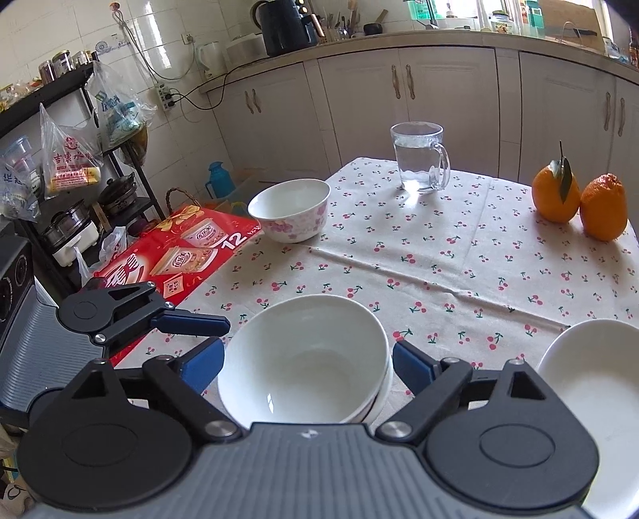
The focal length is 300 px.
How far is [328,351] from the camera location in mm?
172

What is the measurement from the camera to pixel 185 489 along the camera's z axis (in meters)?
0.036

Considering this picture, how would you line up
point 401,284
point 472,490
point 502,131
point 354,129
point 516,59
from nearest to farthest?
point 472,490 → point 401,284 → point 516,59 → point 502,131 → point 354,129

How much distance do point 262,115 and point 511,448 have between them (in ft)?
5.516

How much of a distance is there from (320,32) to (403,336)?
1356 millimetres

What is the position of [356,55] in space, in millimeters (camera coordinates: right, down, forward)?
(187, -870, 939)

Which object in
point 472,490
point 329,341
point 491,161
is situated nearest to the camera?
point 472,490

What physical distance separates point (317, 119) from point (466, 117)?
690 millimetres

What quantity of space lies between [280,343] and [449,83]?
43.36 inches

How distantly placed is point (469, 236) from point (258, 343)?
282mm

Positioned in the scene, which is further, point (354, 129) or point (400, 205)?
point (354, 129)

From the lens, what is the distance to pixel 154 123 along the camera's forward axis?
52.83 inches

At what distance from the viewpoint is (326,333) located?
17.6 cm

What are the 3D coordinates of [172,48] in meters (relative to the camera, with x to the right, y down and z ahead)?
(-0.809, -1.332, 1.229)

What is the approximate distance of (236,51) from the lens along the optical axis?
1283 mm

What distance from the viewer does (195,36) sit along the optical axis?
129.8 cm

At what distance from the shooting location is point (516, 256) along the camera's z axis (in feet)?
0.927

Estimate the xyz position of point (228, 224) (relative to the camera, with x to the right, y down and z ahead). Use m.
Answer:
(-0.151, -0.091, 0.533)

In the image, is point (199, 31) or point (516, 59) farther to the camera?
point (199, 31)

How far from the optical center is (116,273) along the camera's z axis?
1.688 feet

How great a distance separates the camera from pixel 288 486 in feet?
0.129

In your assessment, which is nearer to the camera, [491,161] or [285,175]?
[491,161]

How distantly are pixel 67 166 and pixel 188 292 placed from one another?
3.098ft
